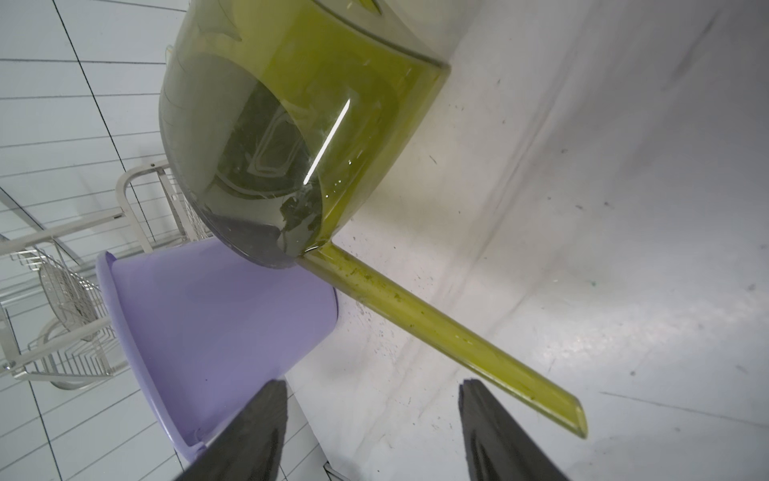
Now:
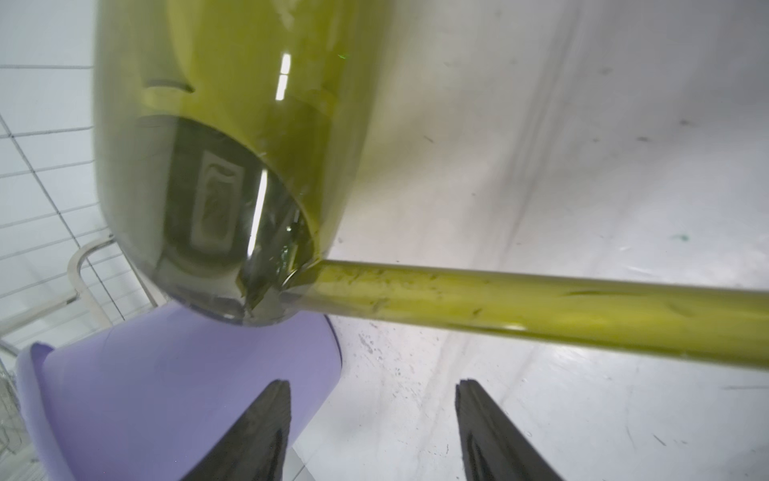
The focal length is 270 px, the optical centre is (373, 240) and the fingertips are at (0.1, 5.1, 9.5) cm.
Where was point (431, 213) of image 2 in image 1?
[426, 217]
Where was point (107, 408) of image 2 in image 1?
[161, 312]
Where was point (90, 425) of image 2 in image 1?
[149, 321]
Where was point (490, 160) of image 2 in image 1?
[475, 189]
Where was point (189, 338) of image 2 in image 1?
[222, 273]
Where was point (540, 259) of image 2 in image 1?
[497, 274]
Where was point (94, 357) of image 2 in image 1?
[152, 272]
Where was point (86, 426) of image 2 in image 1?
[147, 322]
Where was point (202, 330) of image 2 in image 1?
[232, 268]
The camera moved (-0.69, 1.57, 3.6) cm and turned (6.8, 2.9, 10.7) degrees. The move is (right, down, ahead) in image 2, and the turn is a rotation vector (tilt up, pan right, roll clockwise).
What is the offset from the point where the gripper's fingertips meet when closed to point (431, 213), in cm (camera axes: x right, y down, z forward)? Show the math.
In image 1: (426, 217)
Lens distortion: small
With the camera's turn undone = (426, 217) rotated by (-6.8, -2.9, -10.7) degrees = (410, 241)
Disparity in y = 241 - 213 = 28 px
Pixels from centre = 241 - 240 = 1 px
Depth = (focal length × move down - pixels from centre × move ahead) / disparity = (270 × 1.57 - 1 × 3.6) / 28 = (423.9 - 3.6) / 28 = 420.3 / 28 = 15.0 cm
Right of the camera = (x - centre x) × depth / focal length = (431 - 373) × 15.0 / 270 = 3.2 cm
Down from the camera = (y - centre y) × depth / focal length = (213 - 240) × 15.0 / 270 = -1.5 cm
Offset = (right, down, depth) - fingertips = (3.2, -1.5, 15.0) - (0.1, 5.1, 9.5) = (3.1, -6.6, 5.5) cm
Between the fingers? no
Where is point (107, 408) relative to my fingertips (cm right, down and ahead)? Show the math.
In image 1: (161, 312)
Lens distortion: small
With the camera's turn undone = (161, 312) rotated by (-6.8, -2.9, -10.7) degrees = (149, 395)
Disparity in x = 149 - 107 = 42 px
Pixels from centre = 149 - 373 = -224 px
Depth = (focal length × move right - pixels from centre × move ahead) / disparity = (270 × (-0.69) - (-224) × 3.6) / 42 = (-186.3 - (-806.4)) / 42 = 620.1 / 42 = 14.8 cm
Right of the camera ≈ -14.6 cm
Down from the camera ≈ 8.6 cm
Offset = (right, down, depth) - fingertips = (-14.6, 8.6, 14.8) - (0.1, 5.1, 9.5) = (-14.7, 3.5, 5.3) cm
Between the fingers? no
